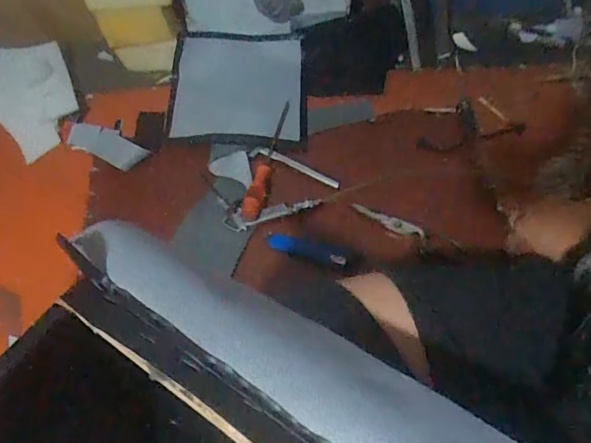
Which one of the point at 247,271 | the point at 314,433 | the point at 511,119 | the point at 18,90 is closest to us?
the point at 314,433

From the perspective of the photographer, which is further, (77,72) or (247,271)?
(77,72)

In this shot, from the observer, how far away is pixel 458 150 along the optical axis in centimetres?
88.5

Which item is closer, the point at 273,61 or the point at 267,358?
the point at 267,358

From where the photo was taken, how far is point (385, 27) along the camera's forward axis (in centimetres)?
103.3

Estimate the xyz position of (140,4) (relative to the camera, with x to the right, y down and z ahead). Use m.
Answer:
(-0.266, -0.373, 0.830)

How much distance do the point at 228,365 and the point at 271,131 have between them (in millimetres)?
942

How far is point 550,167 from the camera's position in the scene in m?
0.841

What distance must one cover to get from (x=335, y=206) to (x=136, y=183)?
351 millimetres

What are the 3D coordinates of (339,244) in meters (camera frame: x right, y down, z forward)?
(0.070, 0.037, 0.797)

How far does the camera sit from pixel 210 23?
999mm

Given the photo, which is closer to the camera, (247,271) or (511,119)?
(247,271)

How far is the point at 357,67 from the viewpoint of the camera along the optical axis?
1.129 meters

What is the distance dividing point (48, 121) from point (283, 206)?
0.472m

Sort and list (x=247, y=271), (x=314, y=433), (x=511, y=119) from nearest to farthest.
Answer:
1. (x=314, y=433)
2. (x=247, y=271)
3. (x=511, y=119)

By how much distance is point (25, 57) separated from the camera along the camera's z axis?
880mm

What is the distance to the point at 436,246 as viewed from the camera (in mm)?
778

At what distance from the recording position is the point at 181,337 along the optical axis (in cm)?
27.4

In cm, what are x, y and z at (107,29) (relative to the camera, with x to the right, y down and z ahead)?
(-34.9, -35.5, 89.2)

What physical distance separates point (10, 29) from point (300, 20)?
594 mm

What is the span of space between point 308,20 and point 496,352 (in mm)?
828

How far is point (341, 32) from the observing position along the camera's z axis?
1023 mm

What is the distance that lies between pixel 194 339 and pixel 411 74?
893 mm
